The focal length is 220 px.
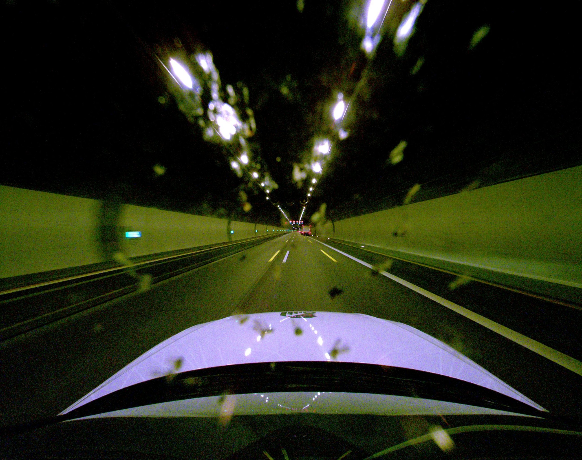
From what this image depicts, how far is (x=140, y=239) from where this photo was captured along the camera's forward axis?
1347 centimetres

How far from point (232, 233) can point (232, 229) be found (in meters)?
0.57

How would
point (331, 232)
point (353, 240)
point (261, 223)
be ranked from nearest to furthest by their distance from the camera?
point (353, 240)
point (331, 232)
point (261, 223)

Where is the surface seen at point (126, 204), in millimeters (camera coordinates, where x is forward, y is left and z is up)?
(12140, 9393, 1350)

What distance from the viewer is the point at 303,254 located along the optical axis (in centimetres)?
1386

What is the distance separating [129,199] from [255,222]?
37.7 meters

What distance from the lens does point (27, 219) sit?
7.84 metres

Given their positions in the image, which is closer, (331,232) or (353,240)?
(353,240)

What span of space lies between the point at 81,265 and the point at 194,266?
16.8 ft

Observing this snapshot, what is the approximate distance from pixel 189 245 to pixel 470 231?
769 inches

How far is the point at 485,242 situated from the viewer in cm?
821

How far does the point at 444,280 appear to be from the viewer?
6352 mm

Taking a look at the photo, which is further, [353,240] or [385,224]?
[353,240]

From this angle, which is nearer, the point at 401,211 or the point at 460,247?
the point at 460,247

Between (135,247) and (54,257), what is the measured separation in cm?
435

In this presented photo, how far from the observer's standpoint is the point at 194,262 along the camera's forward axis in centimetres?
915

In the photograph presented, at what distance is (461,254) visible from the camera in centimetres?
925

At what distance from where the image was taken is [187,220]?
19.2m

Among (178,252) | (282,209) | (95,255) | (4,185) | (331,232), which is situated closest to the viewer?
(4,185)

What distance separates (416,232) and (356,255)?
3908 millimetres

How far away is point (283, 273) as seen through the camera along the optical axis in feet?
25.0

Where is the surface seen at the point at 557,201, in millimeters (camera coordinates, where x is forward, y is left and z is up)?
(5934, -7139, 722)

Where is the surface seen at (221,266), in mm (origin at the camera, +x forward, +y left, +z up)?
(9343, 3178, -1620)
